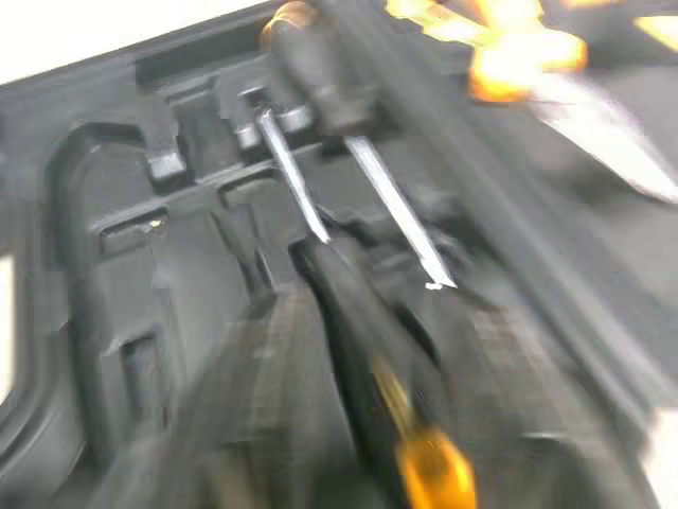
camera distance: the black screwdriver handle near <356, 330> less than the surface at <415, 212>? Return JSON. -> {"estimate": true}
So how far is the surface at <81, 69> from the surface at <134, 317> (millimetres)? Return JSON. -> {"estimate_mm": 137}
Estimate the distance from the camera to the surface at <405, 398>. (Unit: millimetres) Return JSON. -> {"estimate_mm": 92}
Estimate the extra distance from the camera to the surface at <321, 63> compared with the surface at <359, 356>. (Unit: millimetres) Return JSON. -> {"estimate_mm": 76}
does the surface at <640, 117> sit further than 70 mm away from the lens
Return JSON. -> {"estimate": true}
